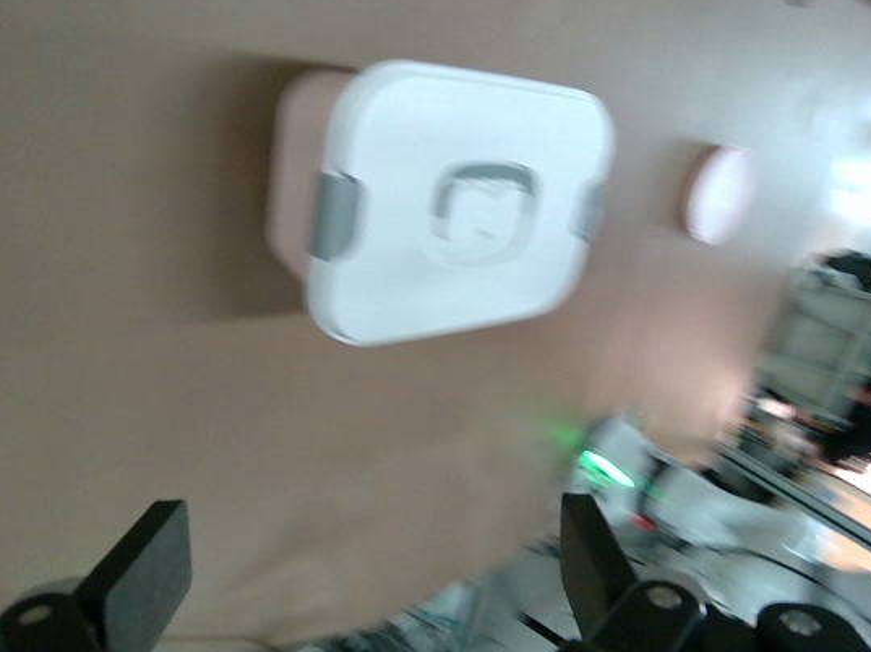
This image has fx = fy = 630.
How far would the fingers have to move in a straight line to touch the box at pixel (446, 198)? roughly 39.5 cm
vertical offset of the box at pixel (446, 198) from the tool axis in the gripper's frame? up: 9.0 cm
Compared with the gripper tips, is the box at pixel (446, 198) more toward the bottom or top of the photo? top
